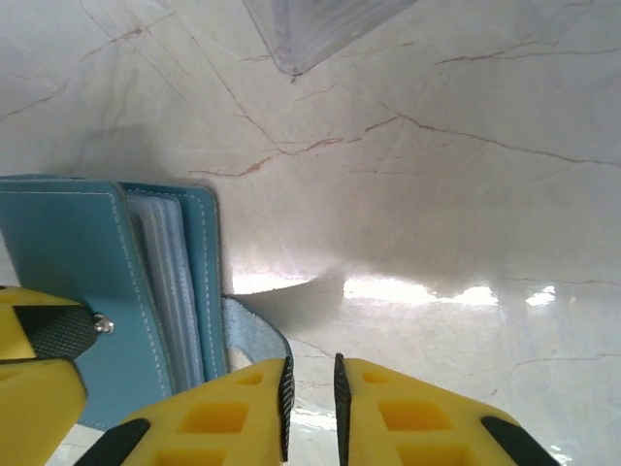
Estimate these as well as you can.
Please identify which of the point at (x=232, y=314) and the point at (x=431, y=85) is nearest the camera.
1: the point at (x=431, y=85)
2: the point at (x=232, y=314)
1
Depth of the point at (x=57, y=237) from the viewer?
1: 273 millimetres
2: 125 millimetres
2
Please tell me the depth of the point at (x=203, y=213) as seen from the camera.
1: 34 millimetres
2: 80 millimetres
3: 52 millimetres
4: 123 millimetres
4
